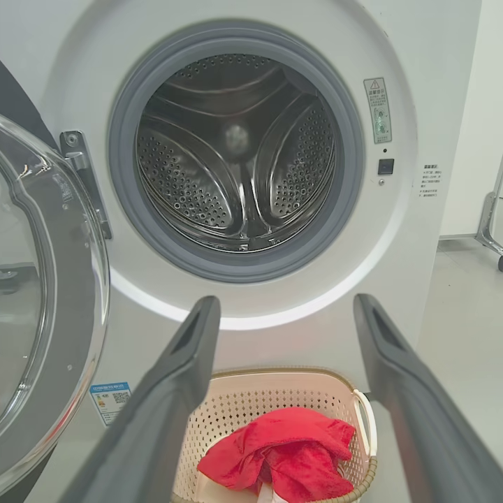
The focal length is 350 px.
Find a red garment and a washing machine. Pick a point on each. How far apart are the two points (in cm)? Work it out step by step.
Red garment: at (285, 451), depth ≈ 43.2 cm
Washing machine: at (121, 158), depth ≈ 41.1 cm
Gap across the image ≈ 41.2 cm
Depth gap = 43.2 − 41.1 = 2.1 cm
Distance = √(gap across the image² + depth gap²) = √(41.2² + 2.1²) = 41.3 cm
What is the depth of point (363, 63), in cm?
40.0
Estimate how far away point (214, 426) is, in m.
0.56
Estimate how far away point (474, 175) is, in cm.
110.9
